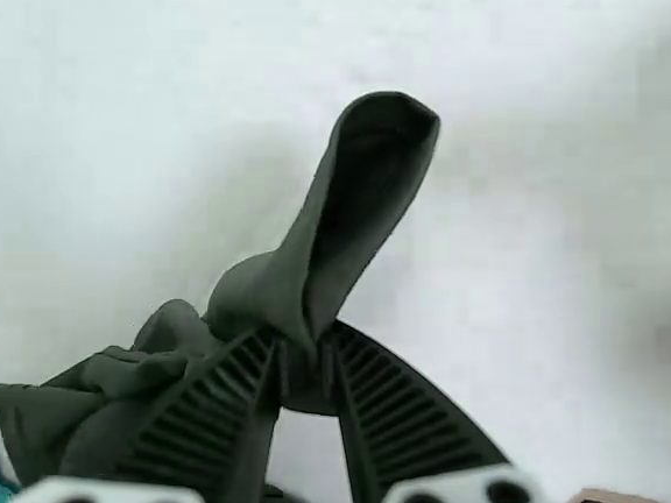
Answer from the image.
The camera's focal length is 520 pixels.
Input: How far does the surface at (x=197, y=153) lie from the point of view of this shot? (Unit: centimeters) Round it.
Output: 24
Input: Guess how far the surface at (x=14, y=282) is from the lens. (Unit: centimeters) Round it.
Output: 27
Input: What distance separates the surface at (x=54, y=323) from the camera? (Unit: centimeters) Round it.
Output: 27
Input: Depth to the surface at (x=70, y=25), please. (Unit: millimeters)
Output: 230
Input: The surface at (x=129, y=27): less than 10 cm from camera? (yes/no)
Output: no
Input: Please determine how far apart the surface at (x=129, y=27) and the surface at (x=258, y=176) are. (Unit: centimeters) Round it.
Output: 8
